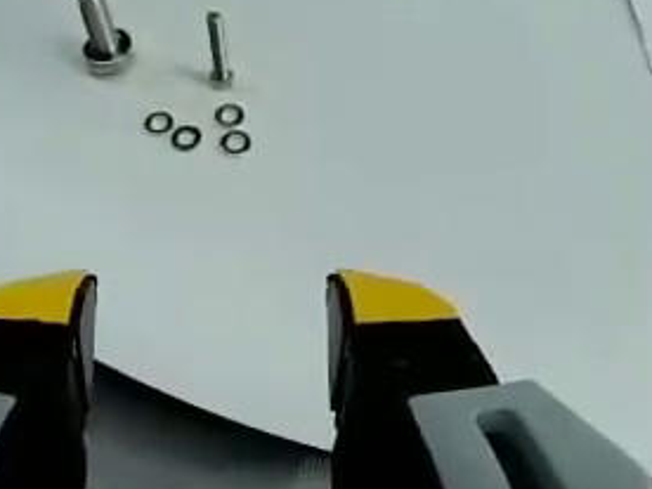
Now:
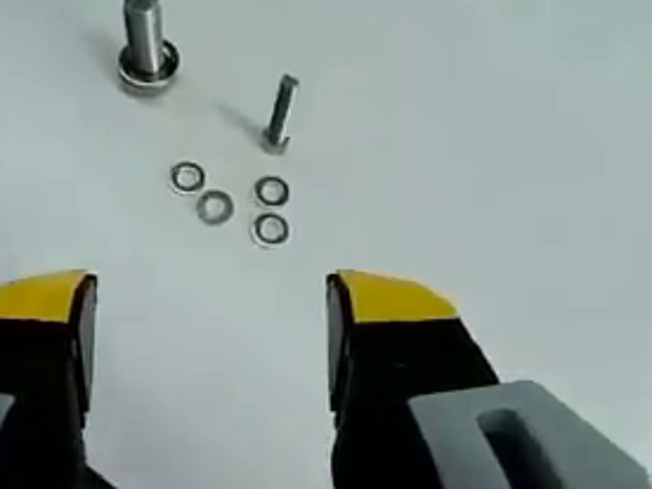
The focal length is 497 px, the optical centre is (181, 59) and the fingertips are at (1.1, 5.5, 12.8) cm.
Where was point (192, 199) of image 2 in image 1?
[165, 137]
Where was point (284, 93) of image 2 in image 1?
[212, 26]
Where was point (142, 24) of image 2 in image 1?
[94, 10]
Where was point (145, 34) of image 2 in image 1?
[98, 17]
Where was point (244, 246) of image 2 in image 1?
[216, 161]
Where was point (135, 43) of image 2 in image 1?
[93, 30]
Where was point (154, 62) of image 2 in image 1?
[111, 43]
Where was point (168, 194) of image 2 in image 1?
[145, 138]
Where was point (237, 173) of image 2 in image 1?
[198, 110]
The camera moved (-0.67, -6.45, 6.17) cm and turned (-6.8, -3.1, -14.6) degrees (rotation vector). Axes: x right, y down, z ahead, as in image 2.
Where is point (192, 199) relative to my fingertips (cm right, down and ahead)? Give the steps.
Same point in image 1: (165, 137)
Lens distortion: small
Without the rotation = (165, 137) rotated by (6.8, 3.1, 14.6) degrees = (180, 75)
Shift in y = 75 - 199 = -124 px
Pixels from centre = 75 - 59 = 16 px
Depth = (focal length · move down - pixels from centre · move ahead) / shift = (497 · (-6.45) - 16 · 6.17) / (-124) = (-3205.65 - 98.72) / (-124) = -3304.37 / (-124) = 26.6 cm
Right of the camera ≈ 0.6 cm
Down from the camera ≈ 7.8 cm
Offset = (right, down, depth) - fingertips = (0.6, 7.8, 26.6) - (1.1, 5.5, 12.8) = (-0.5, 2.3, 13.8) cm
Between the fingers? no
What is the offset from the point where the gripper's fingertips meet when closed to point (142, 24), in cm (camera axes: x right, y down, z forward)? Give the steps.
Same point in image 1: (94, 10)
Lens distortion: small
Without the rotation = (94, 10) rotated by (6.8, 3.1, 14.6) degrees = (143, -67)
Shift in y = -67 - 24 = -91 px
Pixels from centre = -67 - 59 = -126 px
Depth = (focal length · move down - pixels from centre · move ahead) / shift = (497 · (-6.45) - (-126) · 6.17) / (-91) = (-3205.65 - (-777.42)) / (-91) = -2428.23 / (-91) = 26.7 cm
Right of the camera = (x - centre x) · depth / focal length = (142 - 181) · 26.7 / 497 = -2.1 cm
Down from the camera = (y - centre y) · depth / focal length = (24 - 59) · 26.7 / 497 = -1.9 cm
Offset = (right, down, depth) - fingertips = (-2.1, -1.9, 26.7) - (1.1, 5.5, 12.8) = (-3.2, -7.4, 13.9) cm
Between the fingers? no
